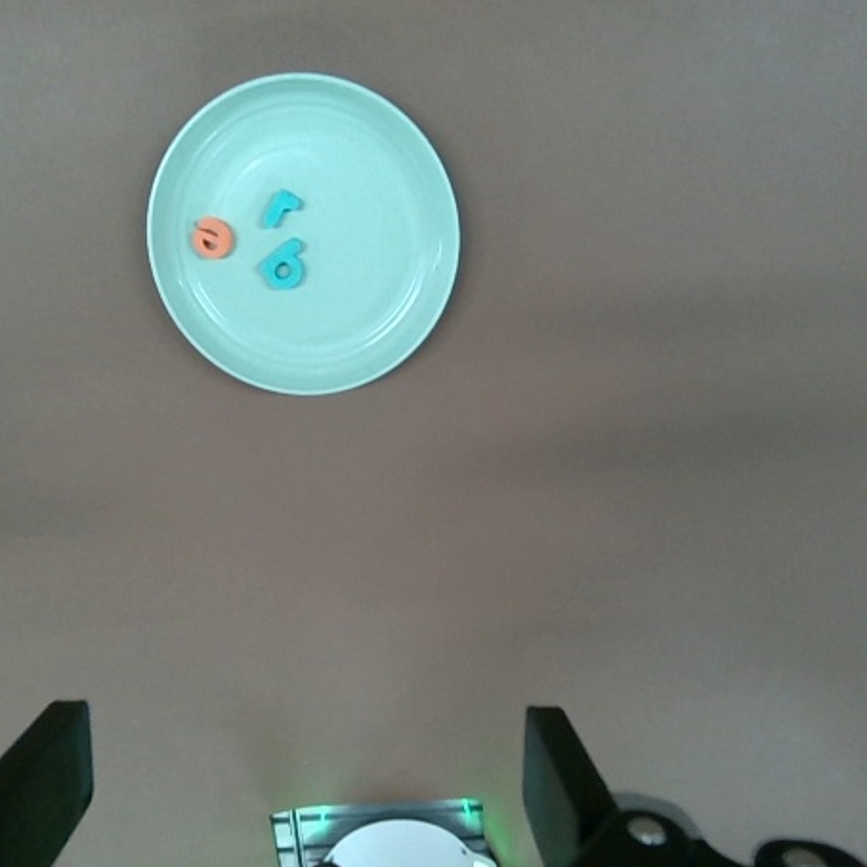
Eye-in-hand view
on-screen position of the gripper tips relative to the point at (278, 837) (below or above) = above
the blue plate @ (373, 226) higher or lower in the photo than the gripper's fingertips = higher
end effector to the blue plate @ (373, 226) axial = 0.344 m
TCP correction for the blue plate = right 0.020 m; up 0.171 m
